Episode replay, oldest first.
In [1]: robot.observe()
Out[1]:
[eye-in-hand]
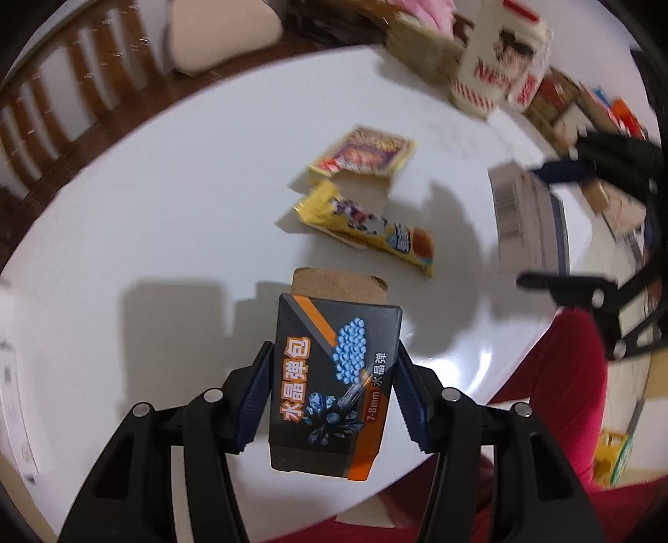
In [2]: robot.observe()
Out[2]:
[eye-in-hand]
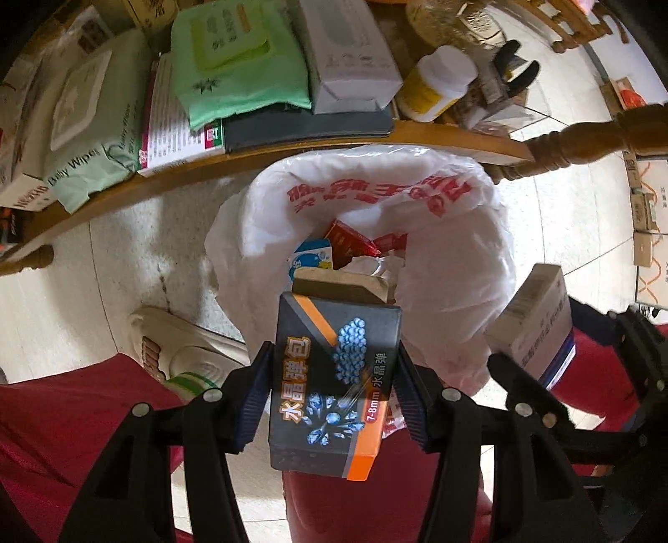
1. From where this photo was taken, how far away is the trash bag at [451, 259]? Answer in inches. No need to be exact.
It's 10 in away.
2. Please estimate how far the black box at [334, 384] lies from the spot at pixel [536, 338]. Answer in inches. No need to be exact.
I get 4 in.
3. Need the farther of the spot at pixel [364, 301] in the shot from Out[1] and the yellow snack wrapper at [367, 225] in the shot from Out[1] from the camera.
That's the yellow snack wrapper at [367, 225] in the shot from Out[1].
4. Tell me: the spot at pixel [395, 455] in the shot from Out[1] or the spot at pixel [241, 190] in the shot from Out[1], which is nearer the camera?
That's the spot at pixel [395, 455] in the shot from Out[1].
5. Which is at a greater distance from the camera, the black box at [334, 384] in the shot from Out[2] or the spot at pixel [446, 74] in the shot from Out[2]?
Probably the spot at pixel [446, 74] in the shot from Out[2].
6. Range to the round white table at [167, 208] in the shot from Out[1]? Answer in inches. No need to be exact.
Estimated at 7 in.
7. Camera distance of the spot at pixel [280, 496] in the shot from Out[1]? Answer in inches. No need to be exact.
I'd estimate 5 in.
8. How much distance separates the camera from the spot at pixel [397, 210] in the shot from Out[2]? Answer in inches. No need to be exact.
Estimated at 13 in.
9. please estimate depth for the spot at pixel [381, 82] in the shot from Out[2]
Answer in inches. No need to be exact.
The spot at pixel [381, 82] in the shot from Out[2] sits about 6 in away.
